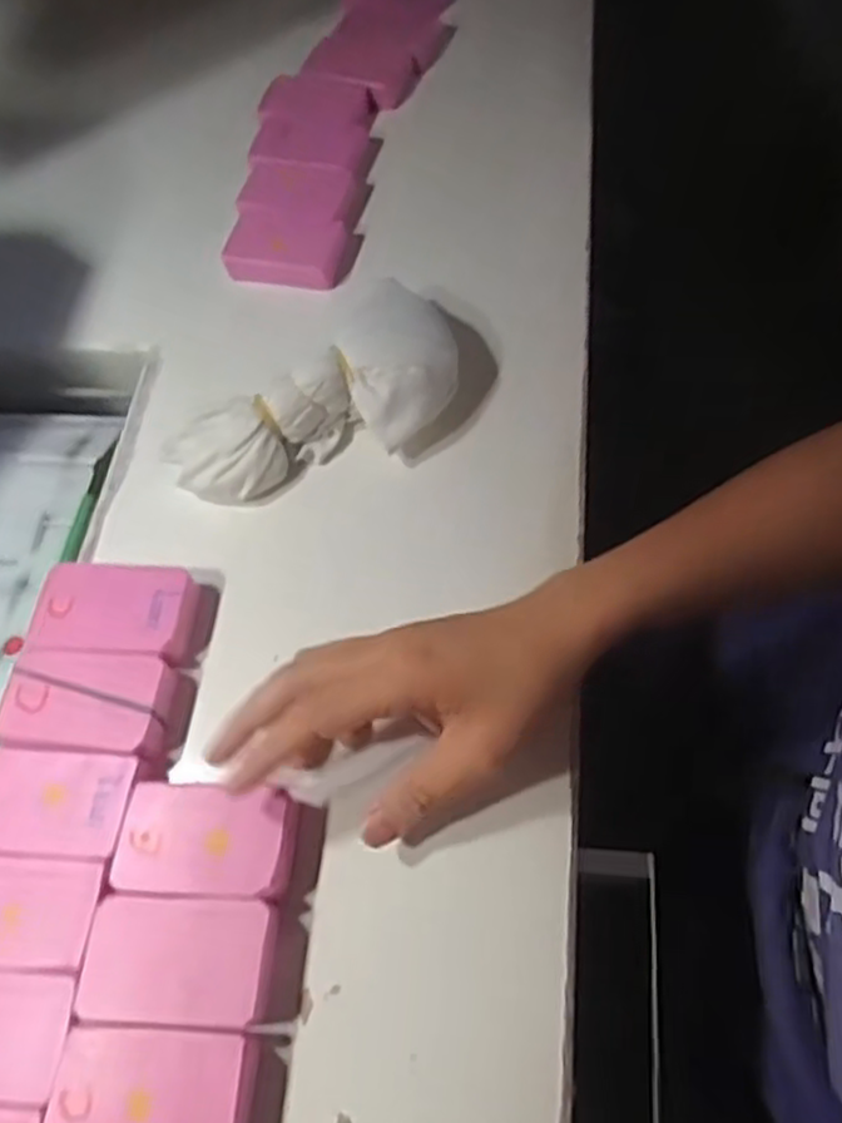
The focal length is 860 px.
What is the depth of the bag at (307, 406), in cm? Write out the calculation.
Opposite edges: (202, 500), (446, 318)
True size ≈ 16.4 cm
Size in the image = √((446 − 202)² + (500 − 318)²) = 304 px
Distance = focal length × true size ÷ size in the image = 860 × 16.4 ÷ 304 = 46.4 cm
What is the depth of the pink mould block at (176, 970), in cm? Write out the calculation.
Opposite edges: (84, 956), (302, 969)
True size ≈ 8.8 cm
Size in the image = √((302 − 84)² + (969 − 956)²) = 218 px
Distance = focal length × true size ÷ size in the image = 860 × 8.8 ÷ 218 = 34.7 cm
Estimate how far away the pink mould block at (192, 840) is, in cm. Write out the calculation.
Opposite edges: (119, 835), (295, 844)
True size ≈ 7.5 cm
Size in the image = √((295 − 119)² + (844 − 835)²) = 176 px
Distance = focal length × true size ÷ size in the image = 860 × 7.5 ÷ 176 = 36.6 cm
